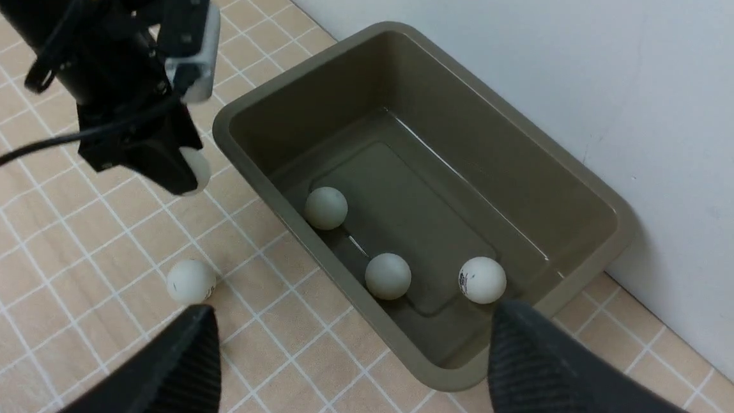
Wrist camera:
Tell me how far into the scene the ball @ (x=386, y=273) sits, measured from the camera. Approximately 486mm.
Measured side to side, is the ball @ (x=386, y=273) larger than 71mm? Nope.
